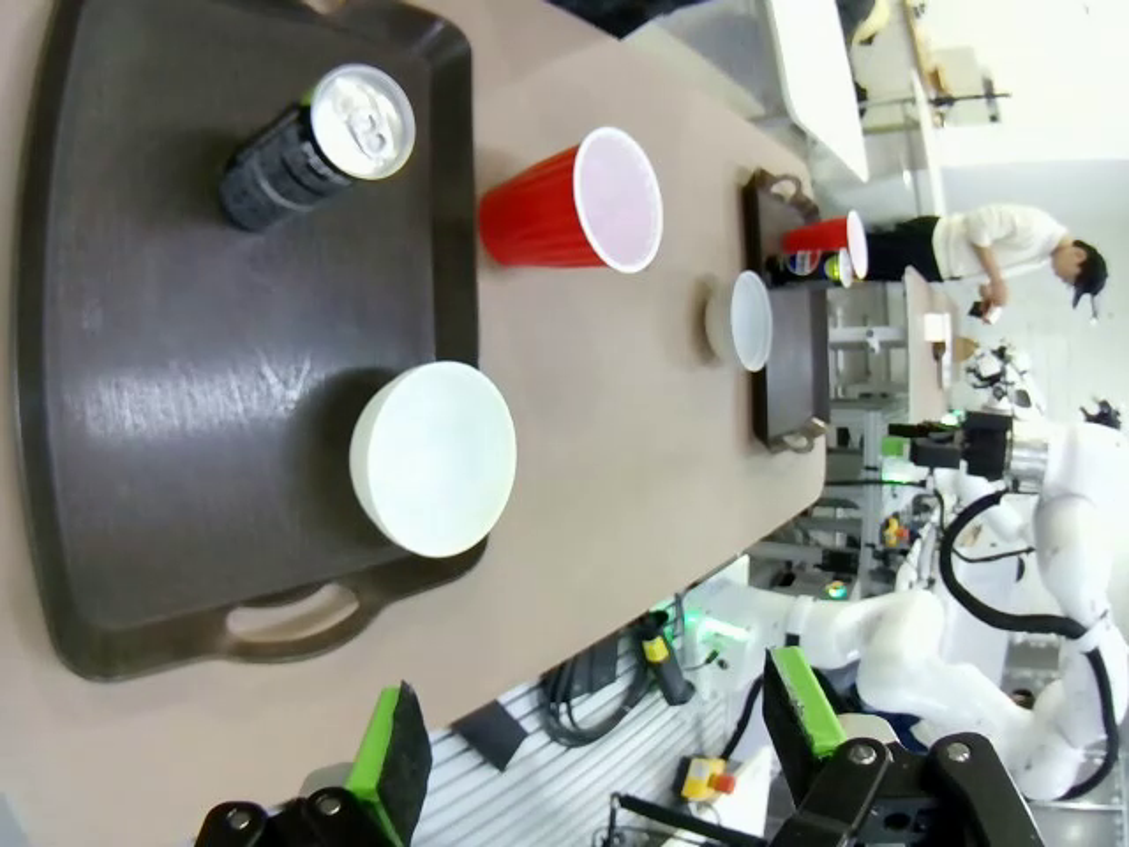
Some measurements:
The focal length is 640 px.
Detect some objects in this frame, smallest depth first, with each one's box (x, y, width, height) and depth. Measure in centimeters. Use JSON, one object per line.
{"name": "black soda can", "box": [219, 65, 196, 166], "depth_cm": 24.0}
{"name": "dark brown tray", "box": [16, 0, 467, 678], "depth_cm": 29.3}
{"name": "white bowl", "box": [349, 362, 168, 196], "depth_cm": 37.1}
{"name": "red plastic cup", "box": [478, 127, 185, 147], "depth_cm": 45.4}
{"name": "white bowl", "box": [706, 270, 67, 102], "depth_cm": 68.1}
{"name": "black soda can", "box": [766, 249, 88, 40], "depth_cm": 78.5}
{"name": "red plastic cup", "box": [783, 210, 85, 69], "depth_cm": 79.6}
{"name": "yellow black handheld tool", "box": [635, 612, 60, 94], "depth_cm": 87.9}
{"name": "dark brown tray", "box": [741, 171, 90, 281], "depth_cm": 92.7}

